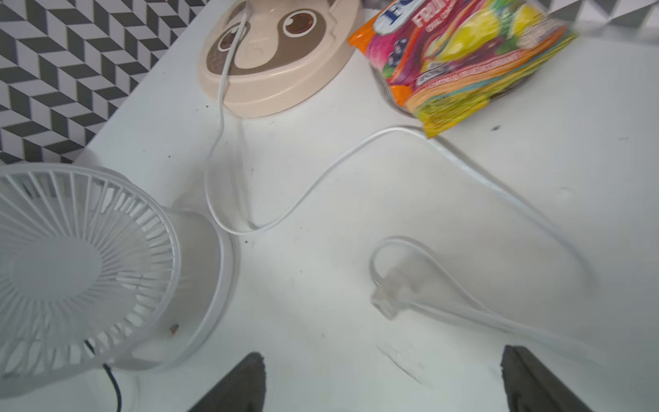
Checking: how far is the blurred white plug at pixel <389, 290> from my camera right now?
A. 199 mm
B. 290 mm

A. 199 mm

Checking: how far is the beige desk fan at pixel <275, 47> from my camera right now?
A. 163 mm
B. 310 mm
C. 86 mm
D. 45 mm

B. 310 mm

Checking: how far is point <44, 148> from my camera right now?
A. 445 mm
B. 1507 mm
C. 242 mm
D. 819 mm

A. 445 mm

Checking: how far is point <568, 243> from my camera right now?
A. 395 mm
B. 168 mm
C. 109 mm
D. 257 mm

B. 168 mm

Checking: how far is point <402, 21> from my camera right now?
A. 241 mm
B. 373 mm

A. 241 mm

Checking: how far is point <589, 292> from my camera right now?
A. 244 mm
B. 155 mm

B. 155 mm

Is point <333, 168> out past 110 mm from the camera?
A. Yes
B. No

A. Yes

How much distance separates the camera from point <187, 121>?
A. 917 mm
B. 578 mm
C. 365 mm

C. 365 mm

